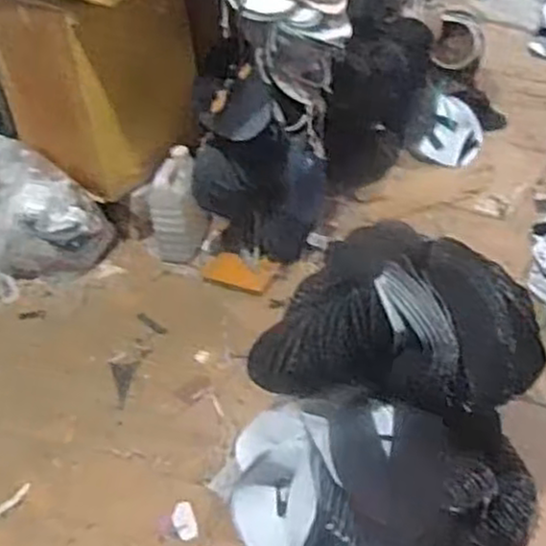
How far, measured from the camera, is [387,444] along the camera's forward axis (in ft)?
3.814

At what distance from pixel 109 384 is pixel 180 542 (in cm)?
42.6

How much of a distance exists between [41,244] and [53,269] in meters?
0.066

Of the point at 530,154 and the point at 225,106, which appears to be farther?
the point at 530,154

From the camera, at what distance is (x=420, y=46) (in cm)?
217.2

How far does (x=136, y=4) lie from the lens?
159.4 cm

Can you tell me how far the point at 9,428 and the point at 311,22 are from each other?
3.520ft

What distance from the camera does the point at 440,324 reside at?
3.904ft

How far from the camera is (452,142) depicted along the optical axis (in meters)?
2.131

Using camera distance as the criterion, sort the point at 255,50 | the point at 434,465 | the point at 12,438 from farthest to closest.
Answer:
the point at 255,50
the point at 12,438
the point at 434,465

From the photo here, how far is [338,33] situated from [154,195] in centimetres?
57.7

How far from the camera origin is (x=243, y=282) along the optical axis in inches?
69.76

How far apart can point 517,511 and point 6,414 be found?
101.2 cm

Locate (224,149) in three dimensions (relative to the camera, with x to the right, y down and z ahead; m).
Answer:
(-0.111, -0.283, 1.682)

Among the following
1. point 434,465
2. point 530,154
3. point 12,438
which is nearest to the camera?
point 434,465

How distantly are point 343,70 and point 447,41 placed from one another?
0.348 meters

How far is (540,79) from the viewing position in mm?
2639

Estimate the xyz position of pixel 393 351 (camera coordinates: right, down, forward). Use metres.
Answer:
(0.199, 0.129, 1.181)

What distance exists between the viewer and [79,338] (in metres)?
1.691

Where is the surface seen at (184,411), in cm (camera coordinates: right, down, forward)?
(-18.3, 28.7, 150.8)

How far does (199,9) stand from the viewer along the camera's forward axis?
172.5 centimetres

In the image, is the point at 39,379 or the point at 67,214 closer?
the point at 39,379

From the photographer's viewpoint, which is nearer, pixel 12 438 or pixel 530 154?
pixel 12 438
